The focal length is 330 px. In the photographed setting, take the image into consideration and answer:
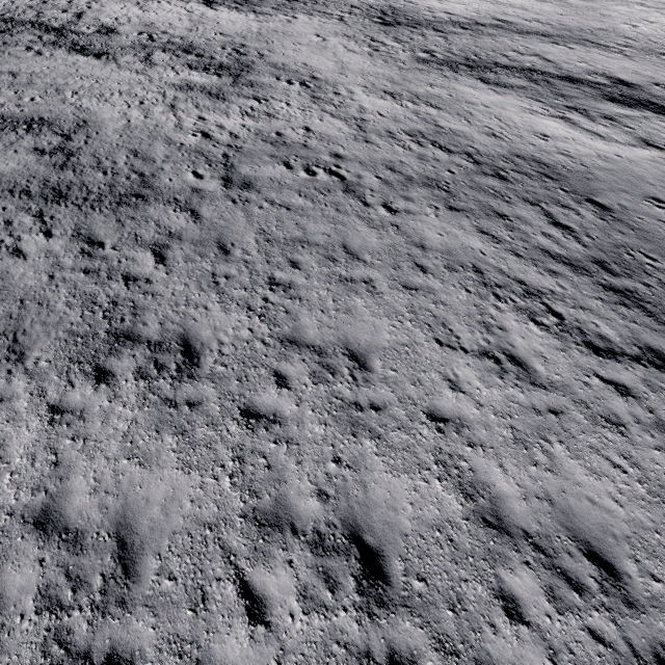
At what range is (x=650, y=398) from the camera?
7.99m

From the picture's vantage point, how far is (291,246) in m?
10.9

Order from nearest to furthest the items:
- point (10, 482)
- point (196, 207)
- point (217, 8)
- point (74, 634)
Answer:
point (74, 634), point (10, 482), point (196, 207), point (217, 8)

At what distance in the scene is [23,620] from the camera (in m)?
5.06

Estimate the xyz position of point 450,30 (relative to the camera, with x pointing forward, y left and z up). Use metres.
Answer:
(32.44, -11.51, 29.45)

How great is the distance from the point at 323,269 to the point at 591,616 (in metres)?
9.33

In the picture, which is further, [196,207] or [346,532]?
[196,207]

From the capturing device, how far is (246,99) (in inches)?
741

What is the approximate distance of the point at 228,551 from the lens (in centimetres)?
573

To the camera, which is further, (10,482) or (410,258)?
(410,258)

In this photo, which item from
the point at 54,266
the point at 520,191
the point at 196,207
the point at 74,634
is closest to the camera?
the point at 74,634

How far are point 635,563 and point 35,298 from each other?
48.1 ft

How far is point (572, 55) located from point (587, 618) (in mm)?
40063

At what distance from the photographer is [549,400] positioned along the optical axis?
7832 millimetres

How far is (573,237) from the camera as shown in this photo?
11953mm

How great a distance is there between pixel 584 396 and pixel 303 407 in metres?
6.68

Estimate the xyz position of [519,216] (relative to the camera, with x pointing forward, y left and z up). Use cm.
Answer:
(1263, -709, 440)

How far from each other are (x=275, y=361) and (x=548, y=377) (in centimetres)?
673

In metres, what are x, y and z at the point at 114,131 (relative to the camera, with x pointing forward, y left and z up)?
(15.55, 10.18, 9.41)

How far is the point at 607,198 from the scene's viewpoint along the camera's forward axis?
1375 cm

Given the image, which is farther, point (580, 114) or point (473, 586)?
point (580, 114)

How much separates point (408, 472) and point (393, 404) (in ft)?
4.84

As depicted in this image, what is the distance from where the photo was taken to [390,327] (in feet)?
29.5
